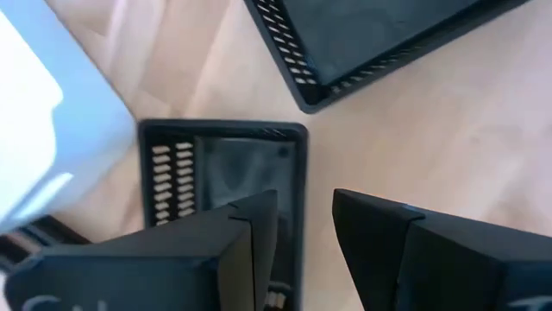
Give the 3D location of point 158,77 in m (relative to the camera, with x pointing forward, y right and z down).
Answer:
(0.222, -0.096, -0.065)

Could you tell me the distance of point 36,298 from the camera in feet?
0.136

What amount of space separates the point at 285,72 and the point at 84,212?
0.784ft

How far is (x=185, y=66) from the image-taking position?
21.5 cm

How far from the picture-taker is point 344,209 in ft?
0.294

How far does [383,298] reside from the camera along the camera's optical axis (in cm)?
7.0

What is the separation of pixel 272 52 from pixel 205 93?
0.083 metres

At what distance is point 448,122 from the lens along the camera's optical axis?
0.597 ft

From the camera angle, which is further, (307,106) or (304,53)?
(304,53)

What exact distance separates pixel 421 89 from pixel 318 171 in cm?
8.8

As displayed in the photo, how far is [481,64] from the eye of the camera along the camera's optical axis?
17.2 centimetres

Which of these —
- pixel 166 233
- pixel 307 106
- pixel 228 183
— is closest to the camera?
pixel 166 233

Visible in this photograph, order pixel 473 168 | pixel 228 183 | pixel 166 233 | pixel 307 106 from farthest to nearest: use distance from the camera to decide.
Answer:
pixel 228 183, pixel 473 168, pixel 307 106, pixel 166 233

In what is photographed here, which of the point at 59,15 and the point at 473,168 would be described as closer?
the point at 473,168

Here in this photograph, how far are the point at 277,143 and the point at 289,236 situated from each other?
0.073 metres

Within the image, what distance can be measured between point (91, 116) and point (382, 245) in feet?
0.700

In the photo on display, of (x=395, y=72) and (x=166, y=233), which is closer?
(x=166, y=233)

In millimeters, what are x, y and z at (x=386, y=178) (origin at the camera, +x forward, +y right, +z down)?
(197, 76, 14)

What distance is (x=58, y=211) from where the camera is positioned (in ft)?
0.868

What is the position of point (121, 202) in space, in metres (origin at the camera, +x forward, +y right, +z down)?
(0.251, -0.142, 0.040)

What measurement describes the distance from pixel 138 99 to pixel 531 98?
27.8 cm

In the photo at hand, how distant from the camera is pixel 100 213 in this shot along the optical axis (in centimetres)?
25.9

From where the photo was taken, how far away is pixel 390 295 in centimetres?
6.7
